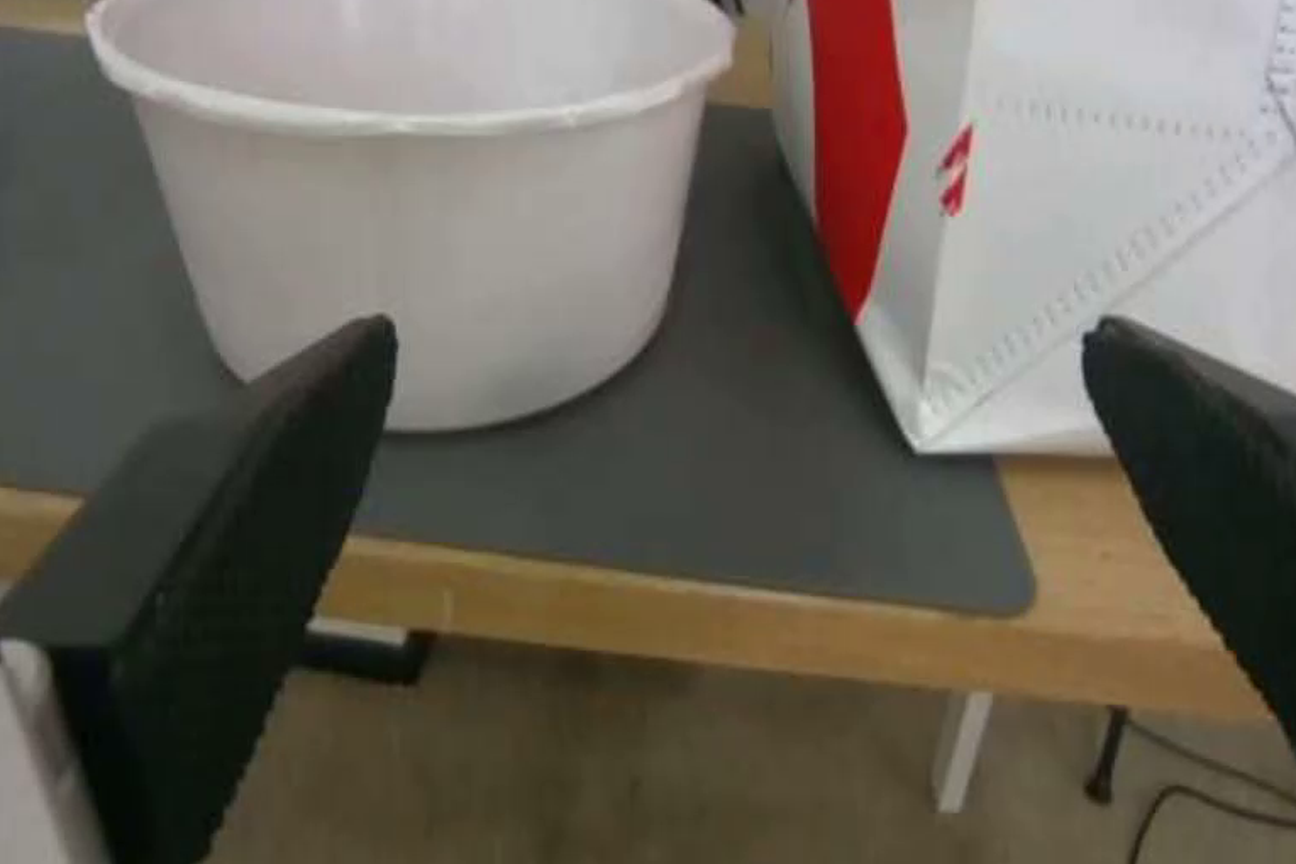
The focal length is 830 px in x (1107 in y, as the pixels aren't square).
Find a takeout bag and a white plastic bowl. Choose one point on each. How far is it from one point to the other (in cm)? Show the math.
Takeout bag: at (1144, 51), depth ≈ 24.0 cm
White plastic bowl: at (412, 171), depth ≈ 22.4 cm
Offset in the image plane ≈ 21.1 cm
Depth offset = 24.0 - 22.4 = 1.6 cm
Distance = sqrt(offset in the image plane^2 + depth offset^2) = sqrt(21.1^2 + 1.6^2) = 21.2 cm
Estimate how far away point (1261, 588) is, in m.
0.087
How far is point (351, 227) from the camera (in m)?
0.232
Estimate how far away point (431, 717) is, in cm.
130.4
